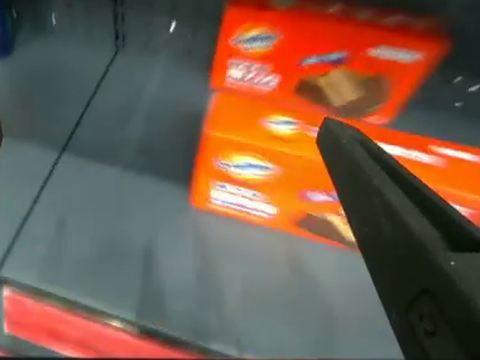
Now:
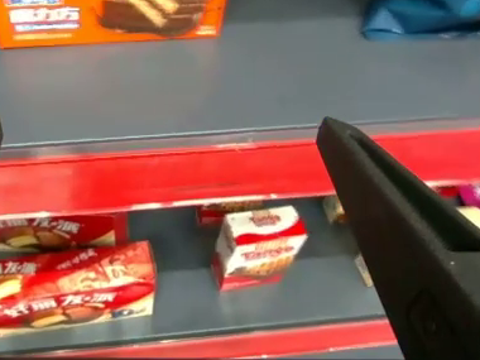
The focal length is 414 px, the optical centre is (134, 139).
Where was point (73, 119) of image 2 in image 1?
[247, 323]
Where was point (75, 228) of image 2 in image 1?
hidden
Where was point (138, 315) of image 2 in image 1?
out of view
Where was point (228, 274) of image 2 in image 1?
out of view
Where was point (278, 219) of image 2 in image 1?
out of view
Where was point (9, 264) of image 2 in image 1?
hidden
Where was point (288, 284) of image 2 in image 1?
out of view
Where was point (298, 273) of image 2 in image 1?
out of view
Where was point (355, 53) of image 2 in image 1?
out of view
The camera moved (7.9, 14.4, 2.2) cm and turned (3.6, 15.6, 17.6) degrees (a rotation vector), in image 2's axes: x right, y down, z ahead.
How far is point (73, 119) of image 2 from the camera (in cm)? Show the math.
Match in image 1: (247, 323)
Lens distortion: small
With the camera's turn undone = (247, 323) rotated by (-3.6, -15.6, -17.6) degrees = (187, 319)
Shift in y = 319 − 119 = 200 px
Pixels from centre = 319 − 139 = 180 px
Depth = (focal length × move down − pixels from centre × move ahead) ÷ shift = (414 × 14.4 − 180 × 2.2) ÷ 200 = (5961.6 − 396) ÷ 200 = 5565.6 ÷ 200 = 27.8 cm
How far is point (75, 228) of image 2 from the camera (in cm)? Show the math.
Match in image 1: hidden, so can't triangulate
Depth ≈ 57.8 cm
